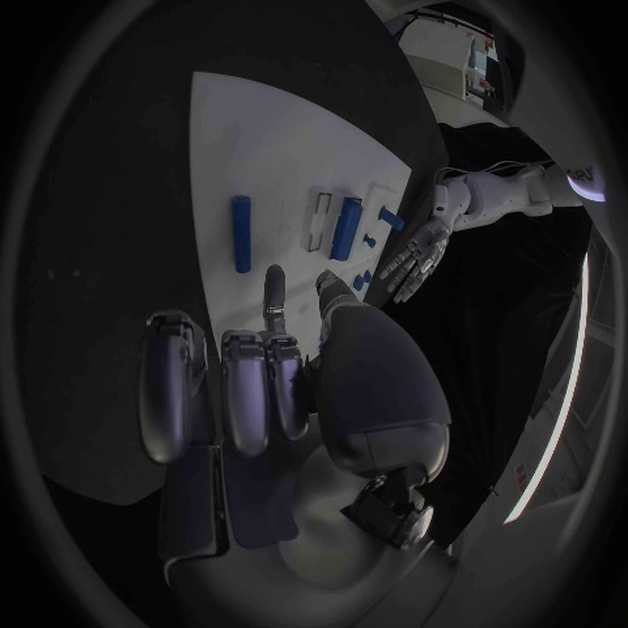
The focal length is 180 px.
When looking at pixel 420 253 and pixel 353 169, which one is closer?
pixel 353 169

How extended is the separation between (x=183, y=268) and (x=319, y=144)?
0.15m

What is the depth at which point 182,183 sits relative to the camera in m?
0.09

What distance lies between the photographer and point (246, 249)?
0.13 meters

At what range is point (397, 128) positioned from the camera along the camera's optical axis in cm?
19.5

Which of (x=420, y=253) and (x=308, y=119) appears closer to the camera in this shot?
(x=308, y=119)

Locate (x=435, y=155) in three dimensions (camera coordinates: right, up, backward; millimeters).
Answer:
(350, 353, -341)

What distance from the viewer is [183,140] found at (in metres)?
0.07

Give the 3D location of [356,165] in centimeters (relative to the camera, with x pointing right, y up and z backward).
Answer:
(5.9, 14.7, -18.6)

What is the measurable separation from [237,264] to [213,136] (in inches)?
3.29

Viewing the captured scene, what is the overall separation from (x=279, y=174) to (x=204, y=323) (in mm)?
134

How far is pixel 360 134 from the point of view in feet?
0.53

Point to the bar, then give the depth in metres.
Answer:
(241, 234), 0.125 metres

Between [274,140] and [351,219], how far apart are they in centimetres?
11.0

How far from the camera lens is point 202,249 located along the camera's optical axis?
0.12m

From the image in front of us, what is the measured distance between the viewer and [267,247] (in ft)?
0.55

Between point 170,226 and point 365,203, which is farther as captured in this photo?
point 365,203

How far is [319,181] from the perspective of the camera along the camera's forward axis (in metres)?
0.16
